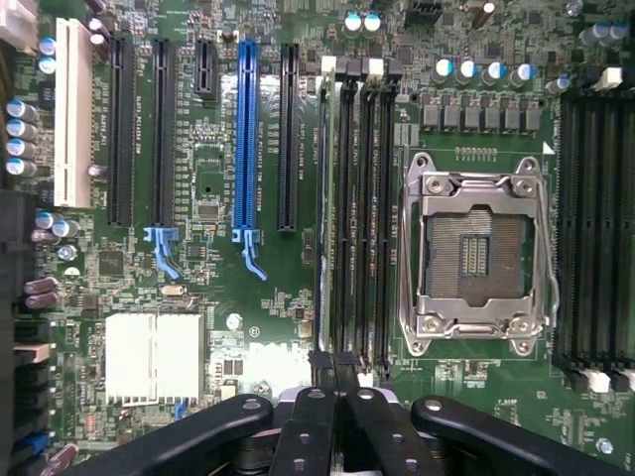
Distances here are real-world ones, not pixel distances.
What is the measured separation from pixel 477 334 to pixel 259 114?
0.157 metres

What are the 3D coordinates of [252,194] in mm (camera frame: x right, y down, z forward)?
(-32, -23, 192)

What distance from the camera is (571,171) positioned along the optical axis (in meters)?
0.201

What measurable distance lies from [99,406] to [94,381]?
0.013 m

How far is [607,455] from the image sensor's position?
20.7cm

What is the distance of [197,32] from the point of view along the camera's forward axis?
7.65 inches

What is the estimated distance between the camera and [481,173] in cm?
19.8

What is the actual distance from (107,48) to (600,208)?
261 millimetres

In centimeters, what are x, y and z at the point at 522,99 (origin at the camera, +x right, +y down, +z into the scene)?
(10.7, -7.4, 20.0)

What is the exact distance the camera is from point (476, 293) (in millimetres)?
199

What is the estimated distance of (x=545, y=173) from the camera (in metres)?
0.203

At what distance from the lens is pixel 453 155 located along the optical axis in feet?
0.657

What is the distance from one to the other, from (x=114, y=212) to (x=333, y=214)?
0.351 feet

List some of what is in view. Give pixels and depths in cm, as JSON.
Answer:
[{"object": "ram", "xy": [327, 197], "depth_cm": 19.7}, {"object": "socket", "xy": [475, 253], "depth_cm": 19.9}]

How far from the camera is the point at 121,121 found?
190mm
